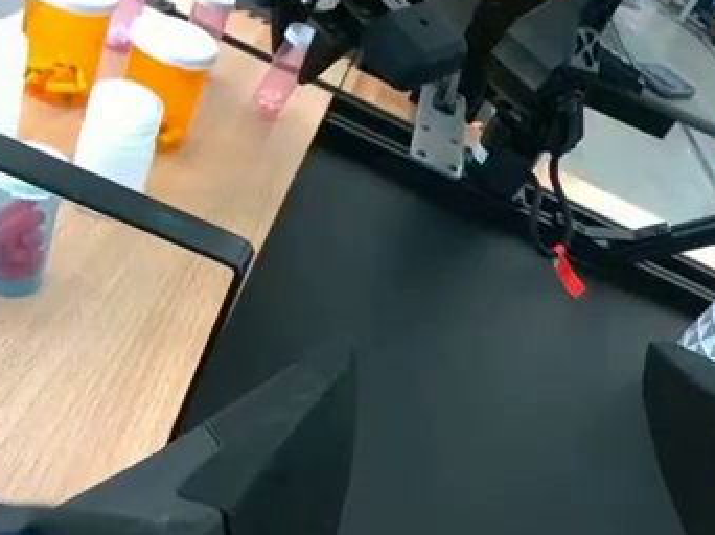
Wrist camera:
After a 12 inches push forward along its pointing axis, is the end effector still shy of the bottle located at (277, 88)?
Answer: Yes
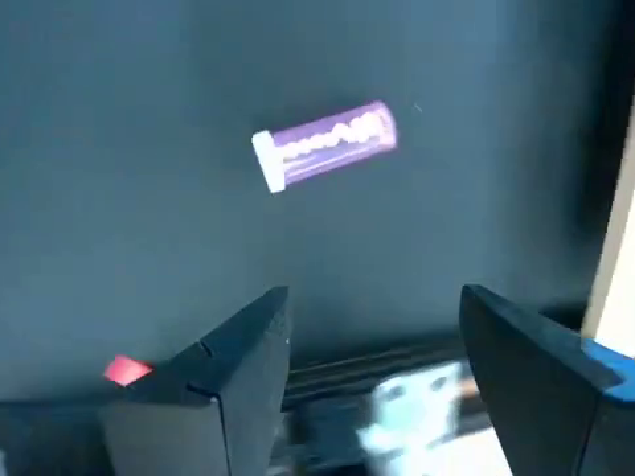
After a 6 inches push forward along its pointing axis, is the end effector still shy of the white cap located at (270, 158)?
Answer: No
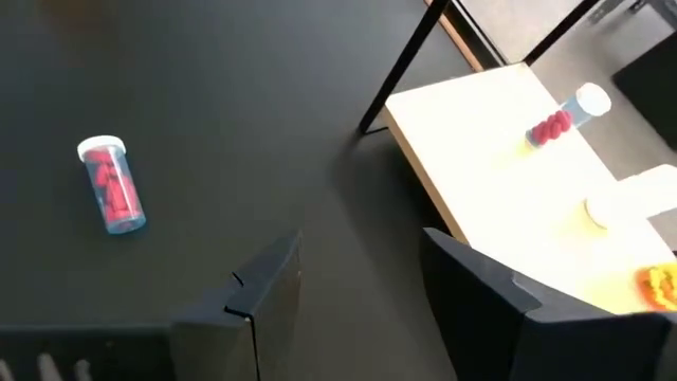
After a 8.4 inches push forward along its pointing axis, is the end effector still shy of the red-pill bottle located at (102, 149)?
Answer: No
